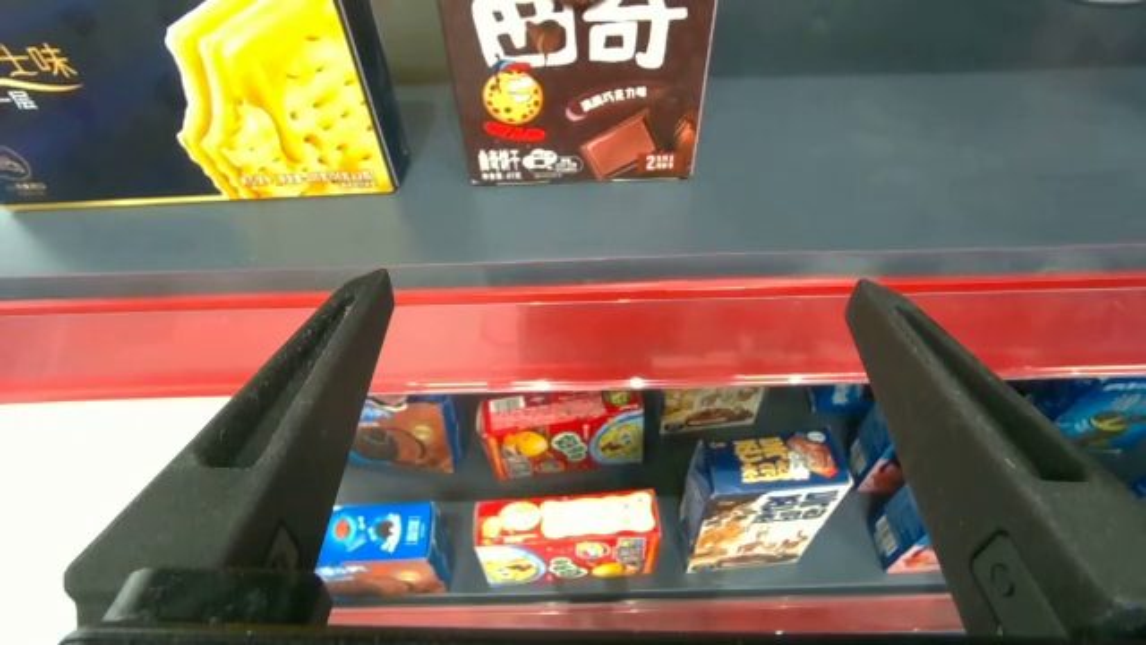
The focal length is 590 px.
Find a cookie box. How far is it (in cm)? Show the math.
Pixel: (573, 81)
Edge pixels: (455, 93), (704, 93)
Size in pixels = 704 - 455 = 249 px
Physical size ~ 8.8 cm
Distance = focal length * physical size / size in pixels = 590 * 8.8 / 249 = 20.9 cm
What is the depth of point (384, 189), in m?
0.234
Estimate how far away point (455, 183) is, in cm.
23.8
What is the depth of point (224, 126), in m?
0.215
